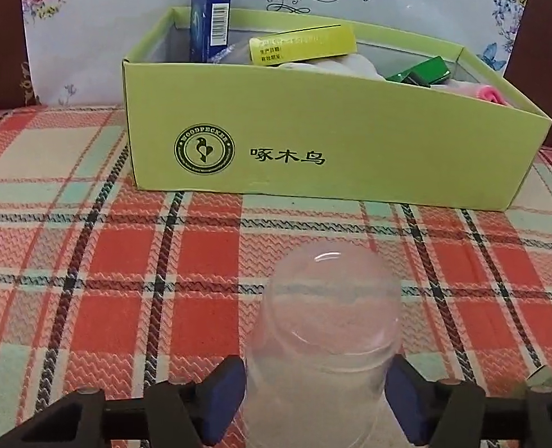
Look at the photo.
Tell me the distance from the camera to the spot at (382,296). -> 142mm.
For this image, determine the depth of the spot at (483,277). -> 243mm.
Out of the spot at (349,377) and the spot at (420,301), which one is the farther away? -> The spot at (420,301).
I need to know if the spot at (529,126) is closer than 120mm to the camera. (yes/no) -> No.
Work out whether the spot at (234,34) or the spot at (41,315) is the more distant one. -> The spot at (234,34).
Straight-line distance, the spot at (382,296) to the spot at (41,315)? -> 166mm.
